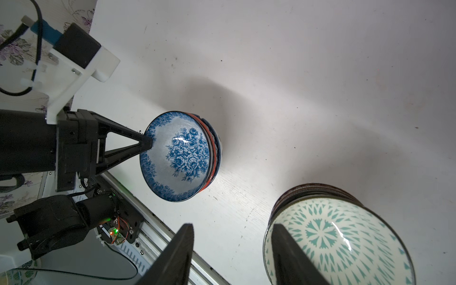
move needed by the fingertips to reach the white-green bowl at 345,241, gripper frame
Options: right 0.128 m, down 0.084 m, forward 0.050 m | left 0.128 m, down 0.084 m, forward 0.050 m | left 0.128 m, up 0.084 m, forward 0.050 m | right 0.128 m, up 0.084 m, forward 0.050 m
right 0.128 m, down 0.084 m, forward 0.050 m
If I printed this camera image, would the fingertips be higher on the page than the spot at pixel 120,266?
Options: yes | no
yes
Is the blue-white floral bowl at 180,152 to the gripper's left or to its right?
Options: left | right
left
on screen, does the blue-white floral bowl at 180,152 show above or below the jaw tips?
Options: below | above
above
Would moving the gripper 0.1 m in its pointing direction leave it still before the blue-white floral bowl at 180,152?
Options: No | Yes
Yes
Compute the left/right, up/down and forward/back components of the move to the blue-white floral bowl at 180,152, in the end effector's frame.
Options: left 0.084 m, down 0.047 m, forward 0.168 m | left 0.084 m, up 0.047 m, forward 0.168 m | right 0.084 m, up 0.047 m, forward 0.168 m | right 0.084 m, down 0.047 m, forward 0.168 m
left 0.084 m, down 0.047 m, forward 0.168 m
